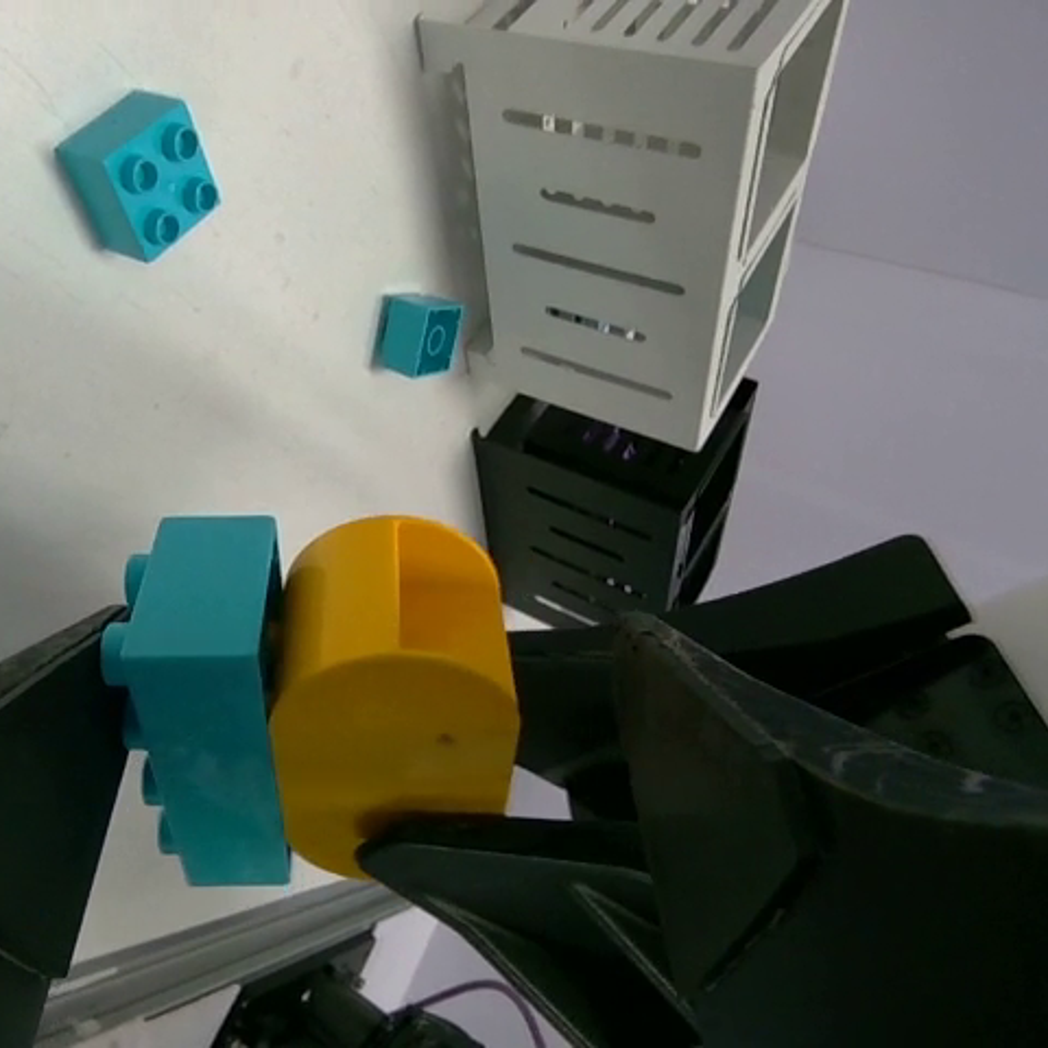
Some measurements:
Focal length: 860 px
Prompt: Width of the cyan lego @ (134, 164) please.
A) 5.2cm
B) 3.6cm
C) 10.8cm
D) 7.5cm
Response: B) 3.6cm

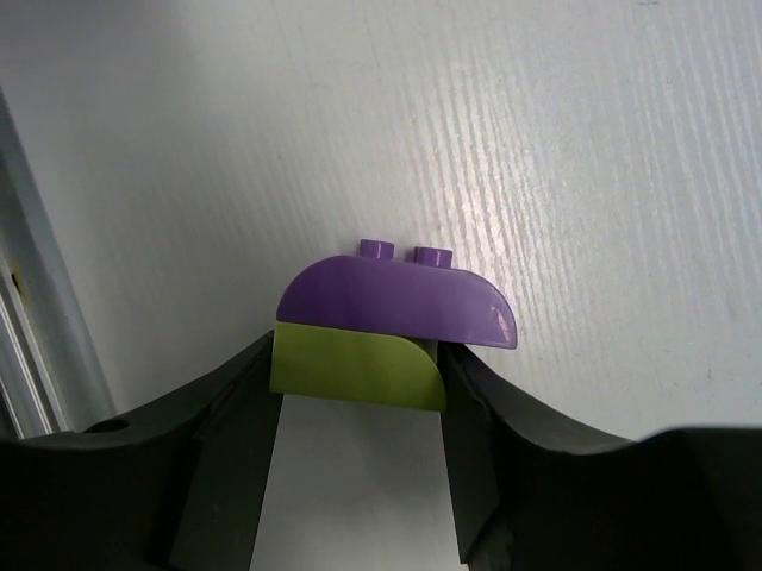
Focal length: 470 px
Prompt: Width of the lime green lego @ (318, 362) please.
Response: 1.8cm

